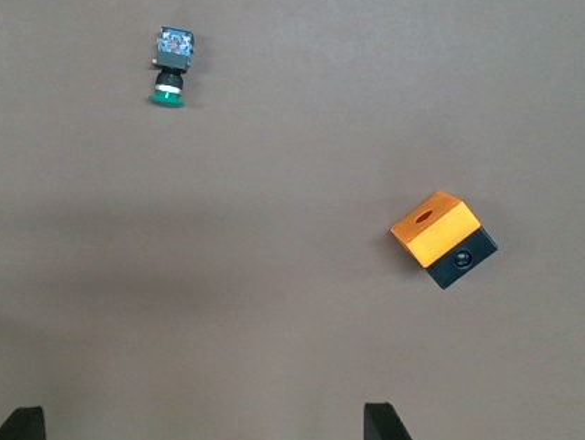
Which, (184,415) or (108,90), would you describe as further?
(184,415)

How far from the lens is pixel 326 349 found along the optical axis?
26.40 inches

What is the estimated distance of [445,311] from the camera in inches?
26.37

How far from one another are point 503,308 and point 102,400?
506mm

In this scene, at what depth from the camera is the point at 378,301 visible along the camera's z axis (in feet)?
2.171

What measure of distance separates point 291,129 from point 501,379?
40.2cm

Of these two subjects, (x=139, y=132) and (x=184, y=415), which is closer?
(x=139, y=132)

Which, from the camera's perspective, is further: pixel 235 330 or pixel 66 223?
pixel 235 330

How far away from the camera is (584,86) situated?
0.625 meters

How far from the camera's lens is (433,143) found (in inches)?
24.69

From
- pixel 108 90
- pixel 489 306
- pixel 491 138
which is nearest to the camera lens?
pixel 108 90

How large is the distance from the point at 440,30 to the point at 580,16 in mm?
150

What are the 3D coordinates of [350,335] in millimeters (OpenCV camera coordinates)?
(69, 141, 669)

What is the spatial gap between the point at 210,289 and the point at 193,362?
98mm

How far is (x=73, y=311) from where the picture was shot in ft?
2.099

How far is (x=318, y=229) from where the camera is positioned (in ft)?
2.094

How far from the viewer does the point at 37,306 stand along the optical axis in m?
0.635

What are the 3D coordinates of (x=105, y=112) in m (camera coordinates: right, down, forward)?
(-0.212, -0.121, 0.595)

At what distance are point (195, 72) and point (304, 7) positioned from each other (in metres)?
0.137

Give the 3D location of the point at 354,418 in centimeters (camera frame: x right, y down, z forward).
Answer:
(7.7, 25.0, 69.2)

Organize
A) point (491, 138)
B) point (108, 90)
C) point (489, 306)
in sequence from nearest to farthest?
point (108, 90)
point (491, 138)
point (489, 306)

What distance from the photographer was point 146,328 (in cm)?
65.0

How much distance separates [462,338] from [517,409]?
0.400 ft
